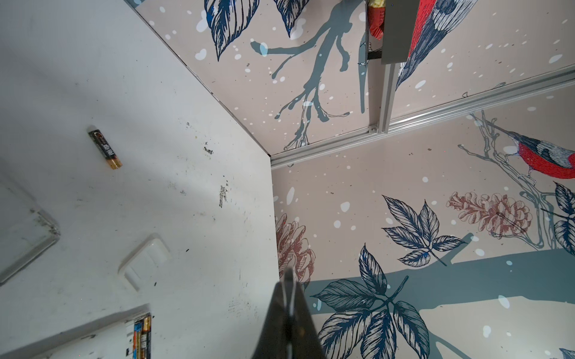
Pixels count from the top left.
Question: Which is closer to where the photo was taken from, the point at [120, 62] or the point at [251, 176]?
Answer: the point at [120, 62]

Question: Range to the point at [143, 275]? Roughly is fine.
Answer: 243 mm

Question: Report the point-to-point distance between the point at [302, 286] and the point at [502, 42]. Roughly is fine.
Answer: 810 mm

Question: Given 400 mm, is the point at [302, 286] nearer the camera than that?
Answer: nope

